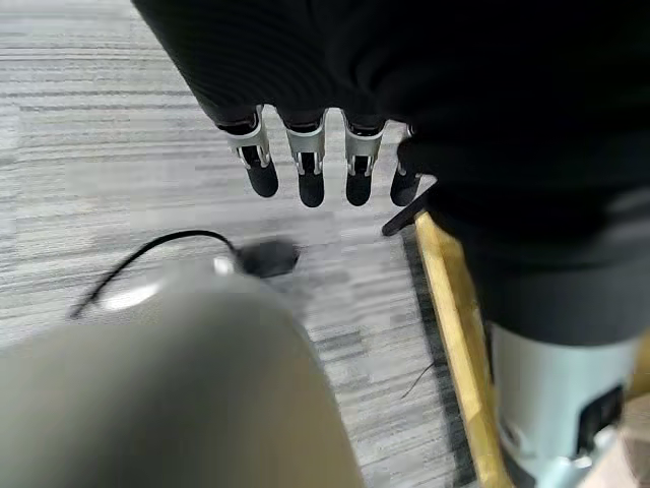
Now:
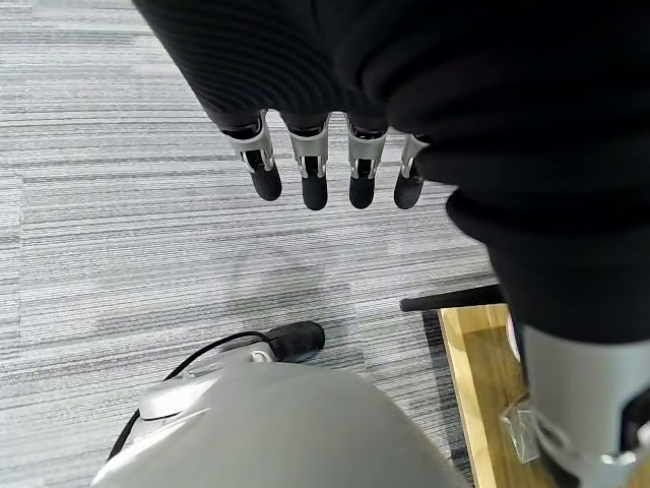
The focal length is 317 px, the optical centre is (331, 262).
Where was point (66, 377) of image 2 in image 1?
[63, 288]
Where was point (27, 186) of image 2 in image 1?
[24, 114]
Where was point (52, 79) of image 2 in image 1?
[48, 20]
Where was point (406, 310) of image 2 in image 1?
[388, 234]
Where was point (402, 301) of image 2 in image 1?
[384, 226]
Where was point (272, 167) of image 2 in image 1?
on the gripper
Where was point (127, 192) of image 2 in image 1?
[121, 121]
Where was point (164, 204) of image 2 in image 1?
[156, 134]
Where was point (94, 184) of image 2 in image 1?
[90, 113]
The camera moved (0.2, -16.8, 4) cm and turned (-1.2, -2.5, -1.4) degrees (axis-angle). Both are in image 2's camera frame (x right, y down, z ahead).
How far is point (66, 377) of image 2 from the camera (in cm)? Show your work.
In image 1: (63, 288)
Lens distortion: small
Corrected for the turn = (63, 288) rotated by (1.2, 2.5, 1.4) degrees = (86, 274)
Disparity in y = 274 - 377 = -103 px
Pixels from centre = 274 - 262 = 12 px
Depth = (focal length · move down - pixels from centre · move ahead) / disparity = (317 · (-16.8) - 12 · 4) / (-103) = (-5325.6 - 48) / (-103) = -5373.6 / (-103) = 52.2 cm
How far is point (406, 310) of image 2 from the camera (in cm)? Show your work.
In image 1: (388, 234)
Lens distortion: small
Corrected for the turn = (388, 234) rotated by (1.2, 2.5, 1.4) degrees = (403, 229)
Disparity in y = 229 - 310 = -81 px
Pixels from centre = 229 - 262 = -33 px
Depth = (focal length · move down - pixels from centre · move ahead) / disparity = (317 · (-16.8) - (-33) · 4) / (-81) = (-5325.6 - (-132)) / (-81) = -5193.6 / (-81) = 64.1 cm
